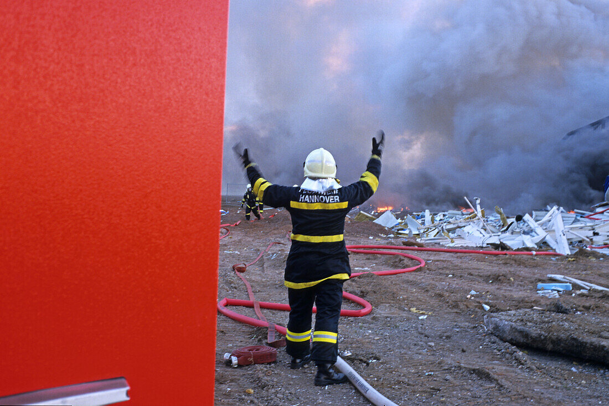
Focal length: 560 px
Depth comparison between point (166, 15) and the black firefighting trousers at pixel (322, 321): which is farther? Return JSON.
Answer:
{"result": "black firefighting trousers at pixel (322, 321)"}
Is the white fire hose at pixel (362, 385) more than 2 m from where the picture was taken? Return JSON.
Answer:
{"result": true}
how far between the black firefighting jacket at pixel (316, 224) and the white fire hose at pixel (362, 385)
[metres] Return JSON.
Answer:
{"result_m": 1.30}
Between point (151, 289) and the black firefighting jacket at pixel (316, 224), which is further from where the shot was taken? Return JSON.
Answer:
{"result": "black firefighting jacket at pixel (316, 224)"}
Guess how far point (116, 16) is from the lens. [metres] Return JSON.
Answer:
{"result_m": 2.04}
